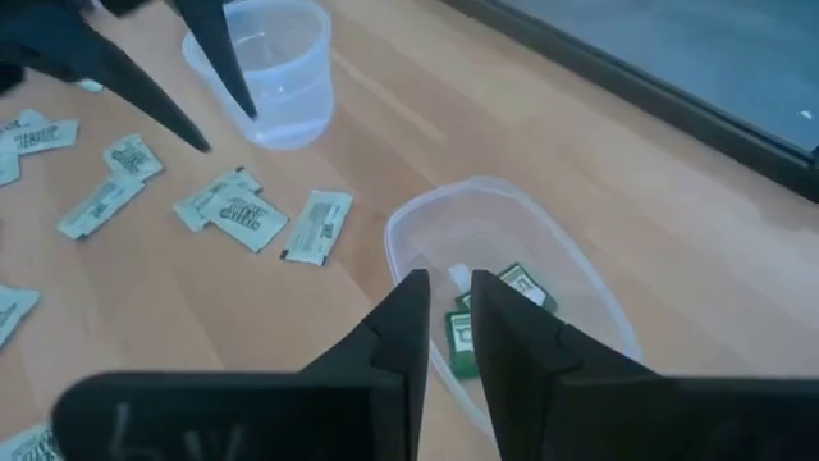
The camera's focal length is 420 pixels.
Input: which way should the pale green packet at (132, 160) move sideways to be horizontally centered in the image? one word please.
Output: right
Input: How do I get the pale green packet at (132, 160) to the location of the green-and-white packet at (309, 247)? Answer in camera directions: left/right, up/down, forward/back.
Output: right: 168 mm, then down: 72 mm, then back: 58 mm
